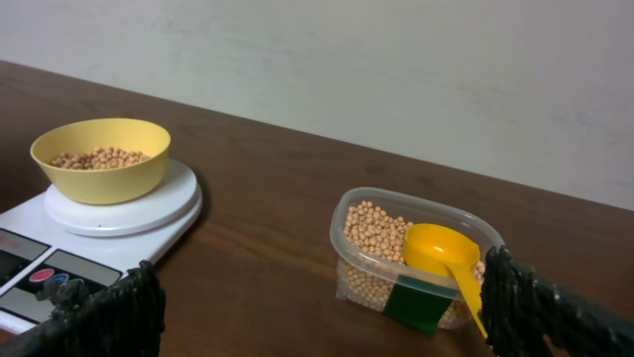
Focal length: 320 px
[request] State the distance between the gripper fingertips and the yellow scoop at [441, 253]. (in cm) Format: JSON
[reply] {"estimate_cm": 21.4}
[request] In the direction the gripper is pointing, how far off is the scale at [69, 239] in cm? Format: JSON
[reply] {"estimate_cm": 16.6}
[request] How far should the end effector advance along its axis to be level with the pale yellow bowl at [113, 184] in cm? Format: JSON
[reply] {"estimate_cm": 18.1}
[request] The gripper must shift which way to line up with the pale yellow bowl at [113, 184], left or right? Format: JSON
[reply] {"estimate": "left"}
